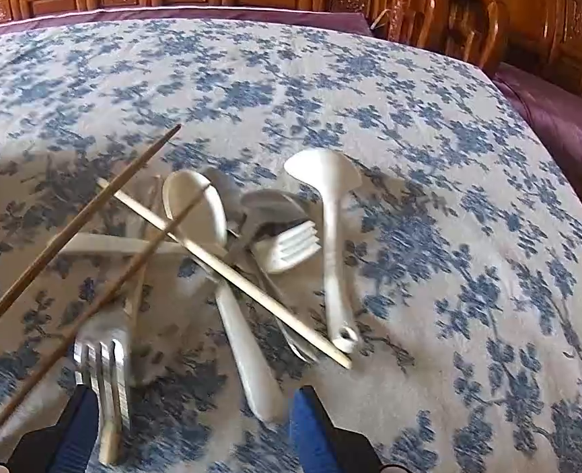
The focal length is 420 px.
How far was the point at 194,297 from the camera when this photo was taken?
0.683ft

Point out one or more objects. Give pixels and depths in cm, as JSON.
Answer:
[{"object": "steel fork", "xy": [106, 371], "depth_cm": 15.8}]

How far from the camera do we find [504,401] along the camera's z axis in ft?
0.624

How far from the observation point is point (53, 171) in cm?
27.3

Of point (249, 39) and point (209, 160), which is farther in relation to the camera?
point (249, 39)

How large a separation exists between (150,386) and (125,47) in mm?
466

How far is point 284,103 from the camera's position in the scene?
0.379 m

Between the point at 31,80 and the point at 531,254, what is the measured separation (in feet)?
1.756

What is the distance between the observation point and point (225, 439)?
158 mm

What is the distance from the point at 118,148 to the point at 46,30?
0.470 meters

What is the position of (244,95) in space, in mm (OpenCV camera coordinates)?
(-39, -137, 384)

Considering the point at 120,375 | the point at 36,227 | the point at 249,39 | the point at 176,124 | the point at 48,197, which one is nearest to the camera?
the point at 120,375

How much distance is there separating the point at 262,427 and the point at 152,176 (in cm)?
18.7

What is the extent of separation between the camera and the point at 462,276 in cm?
25.0

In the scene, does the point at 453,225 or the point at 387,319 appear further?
the point at 453,225

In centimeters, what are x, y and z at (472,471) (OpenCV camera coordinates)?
(9.3, 10.4, 16.1)

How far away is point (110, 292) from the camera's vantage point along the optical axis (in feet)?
0.638

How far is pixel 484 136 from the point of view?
40.6cm
